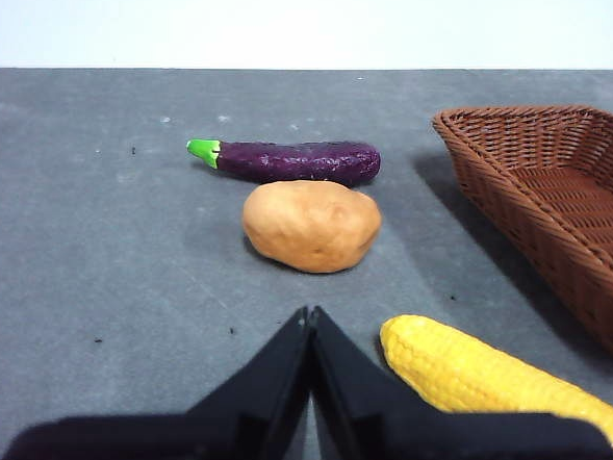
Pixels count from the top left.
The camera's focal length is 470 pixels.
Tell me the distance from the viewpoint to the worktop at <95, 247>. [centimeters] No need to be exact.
33 cm.
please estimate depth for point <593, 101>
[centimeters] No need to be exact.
71 cm.
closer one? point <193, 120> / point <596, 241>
Point <596, 241>.
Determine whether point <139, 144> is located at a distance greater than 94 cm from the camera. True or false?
False.
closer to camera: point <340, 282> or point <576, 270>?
Point <576, 270>.
